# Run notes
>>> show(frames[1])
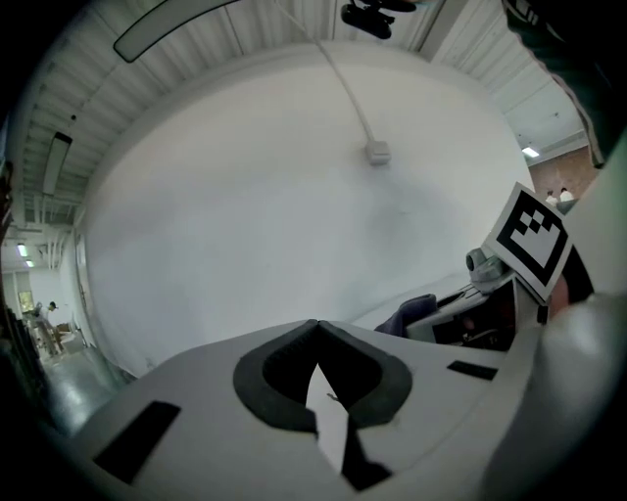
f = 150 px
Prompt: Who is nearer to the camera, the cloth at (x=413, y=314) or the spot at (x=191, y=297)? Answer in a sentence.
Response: Of the two, the cloth at (x=413, y=314) and the spot at (x=191, y=297), the one nearest the camera is the cloth at (x=413, y=314).

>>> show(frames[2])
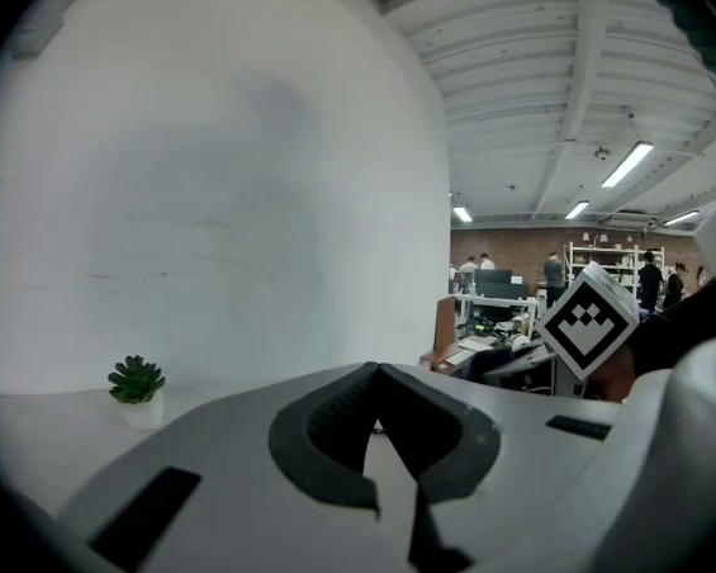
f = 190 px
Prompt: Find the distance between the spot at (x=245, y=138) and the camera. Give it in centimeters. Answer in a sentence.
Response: Measured from the camera, the spot at (x=245, y=138) is 28.4 cm away.

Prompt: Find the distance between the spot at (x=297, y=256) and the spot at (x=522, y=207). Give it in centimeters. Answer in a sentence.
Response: The spot at (x=297, y=256) and the spot at (x=522, y=207) are 529.1 cm apart.

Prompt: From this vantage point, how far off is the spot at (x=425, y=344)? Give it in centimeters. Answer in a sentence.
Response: The spot at (x=425, y=344) lies at roughly 108.7 cm from the camera.

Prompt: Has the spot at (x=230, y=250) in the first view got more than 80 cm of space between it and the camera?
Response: no

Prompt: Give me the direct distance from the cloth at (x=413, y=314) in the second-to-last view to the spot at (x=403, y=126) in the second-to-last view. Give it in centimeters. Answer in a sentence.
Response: The Euclidean distance from the cloth at (x=413, y=314) in the second-to-last view to the spot at (x=403, y=126) in the second-to-last view measures 84.0 cm.

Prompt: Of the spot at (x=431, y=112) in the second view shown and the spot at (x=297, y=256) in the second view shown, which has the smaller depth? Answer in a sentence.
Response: When the spot at (x=431, y=112) in the second view shown and the spot at (x=297, y=256) in the second view shown are compared by distance to the camera, the closer is the spot at (x=297, y=256) in the second view shown.

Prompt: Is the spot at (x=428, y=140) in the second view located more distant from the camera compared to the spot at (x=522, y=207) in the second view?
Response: no

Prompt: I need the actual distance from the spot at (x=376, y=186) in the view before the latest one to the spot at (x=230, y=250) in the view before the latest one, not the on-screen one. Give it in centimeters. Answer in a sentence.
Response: distance from the spot at (x=376, y=186) in the view before the latest one to the spot at (x=230, y=250) in the view before the latest one is roughly 63.8 cm

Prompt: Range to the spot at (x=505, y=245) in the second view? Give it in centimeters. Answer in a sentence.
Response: From the lens, the spot at (x=505, y=245) in the second view is about 389.3 cm away.

